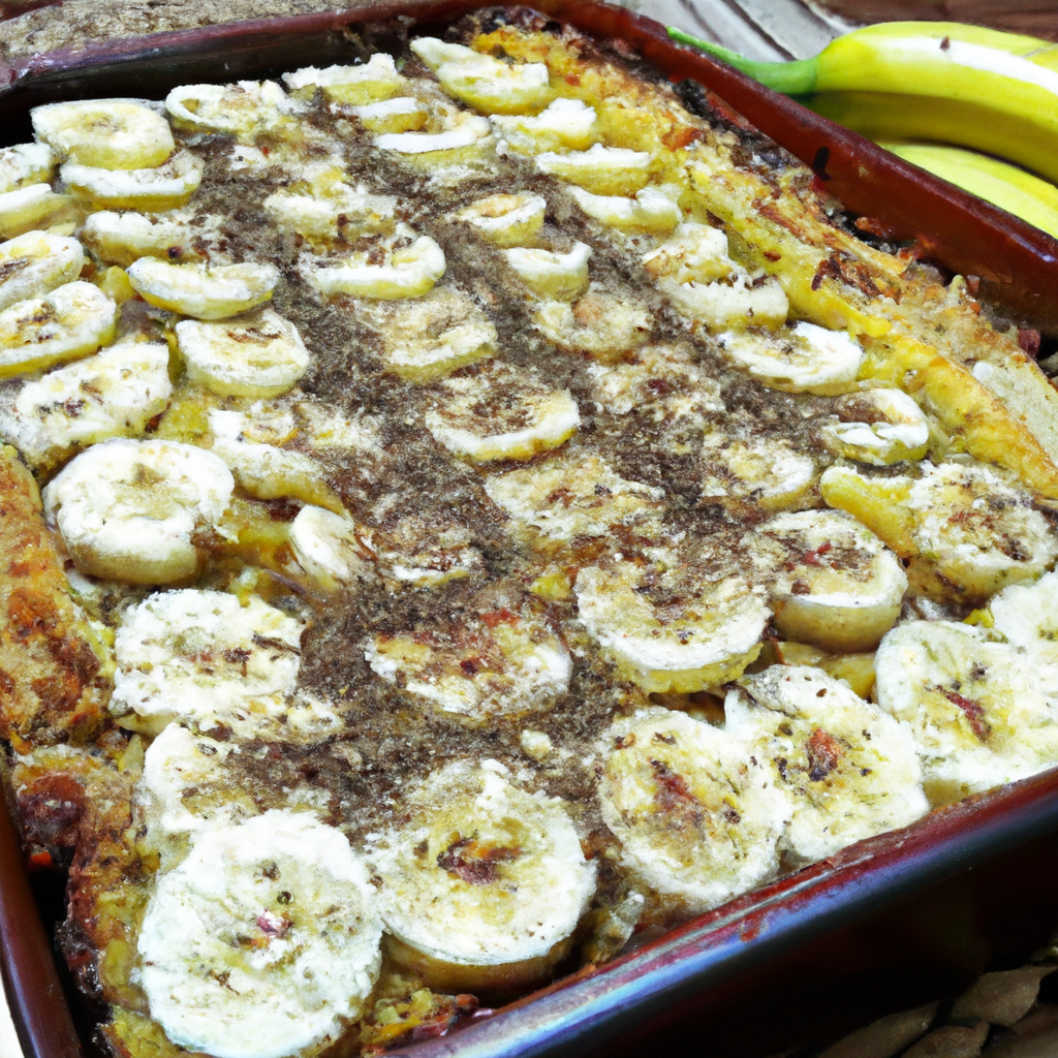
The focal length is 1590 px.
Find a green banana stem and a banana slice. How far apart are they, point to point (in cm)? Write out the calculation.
Green banana stem: at (757, 70), depth ≈ 37.2 cm
Banana slice: at (480, 881), depth ≈ 22.3 cm
Offset across the image ≈ 16.8 cm
Depth offset = 37.2 - 22.3 = 14.9 cm
Straight-line distance = √(offset across the image² + depth offset²) = √(16.8² + 14.9²) = 22.5 cm
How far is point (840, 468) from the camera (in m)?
0.279
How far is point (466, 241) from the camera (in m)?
0.318
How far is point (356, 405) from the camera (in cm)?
28.5
